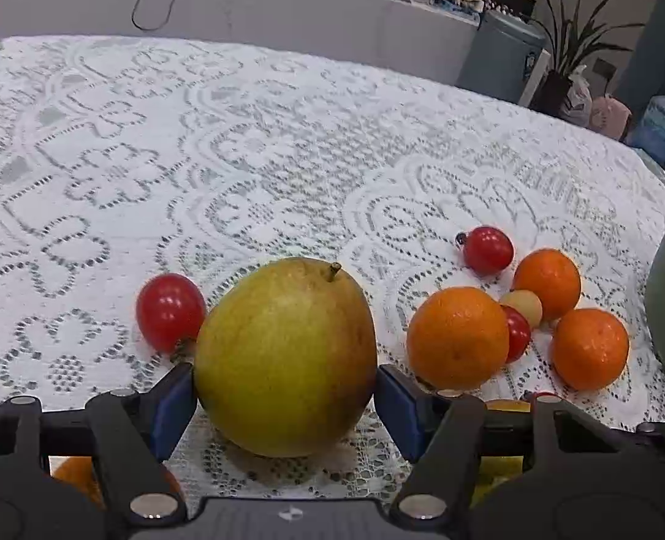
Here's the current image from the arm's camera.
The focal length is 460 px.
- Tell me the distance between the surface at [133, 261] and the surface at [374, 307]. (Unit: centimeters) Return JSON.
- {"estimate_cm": 12.6}
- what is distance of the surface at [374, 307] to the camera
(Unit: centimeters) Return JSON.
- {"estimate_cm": 23.8}
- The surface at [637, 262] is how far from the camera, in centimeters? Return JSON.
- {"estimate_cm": 36.2}
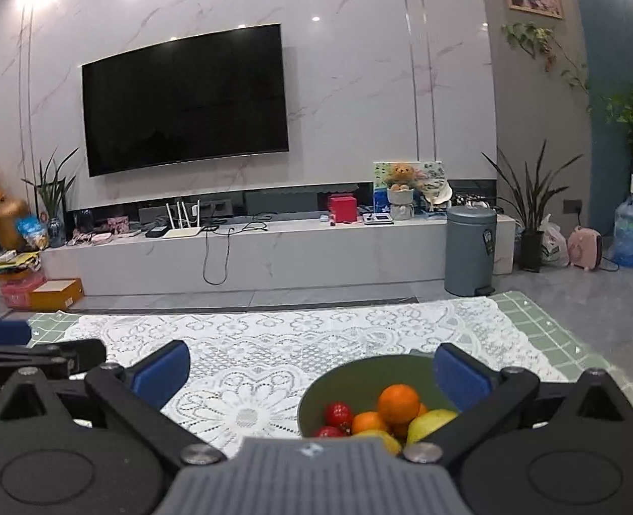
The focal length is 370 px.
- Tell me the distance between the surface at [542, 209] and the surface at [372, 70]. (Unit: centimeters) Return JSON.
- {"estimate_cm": 123.7}
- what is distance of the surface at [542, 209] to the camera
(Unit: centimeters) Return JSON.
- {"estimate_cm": 187.1}
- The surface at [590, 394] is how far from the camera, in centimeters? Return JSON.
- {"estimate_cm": 7.0}
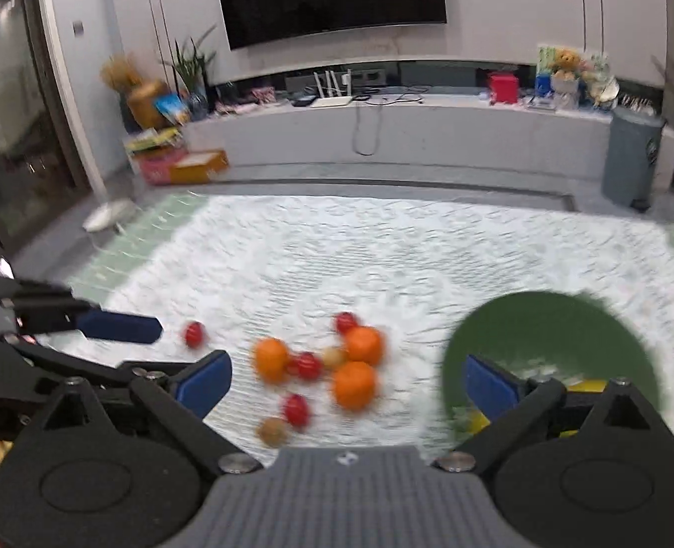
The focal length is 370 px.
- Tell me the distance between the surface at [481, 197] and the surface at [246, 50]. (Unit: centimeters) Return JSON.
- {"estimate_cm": 159.6}
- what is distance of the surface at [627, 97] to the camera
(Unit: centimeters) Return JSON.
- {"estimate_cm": 130.6}
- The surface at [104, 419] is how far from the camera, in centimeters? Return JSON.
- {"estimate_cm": 6.0}
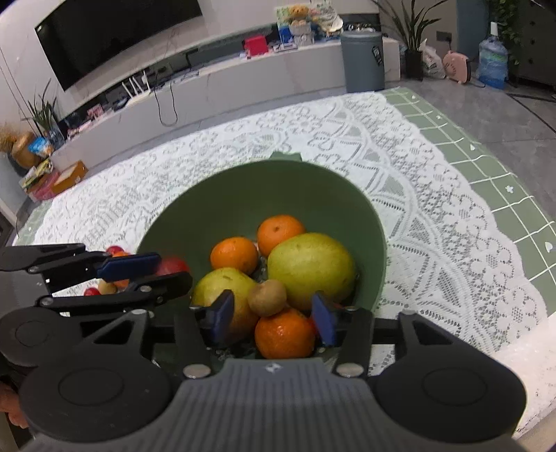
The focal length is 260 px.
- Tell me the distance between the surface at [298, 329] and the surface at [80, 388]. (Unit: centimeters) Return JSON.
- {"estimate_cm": 15.2}
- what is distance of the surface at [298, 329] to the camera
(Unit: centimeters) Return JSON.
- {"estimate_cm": 17.5}
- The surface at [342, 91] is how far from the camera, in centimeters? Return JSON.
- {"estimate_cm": 144.7}
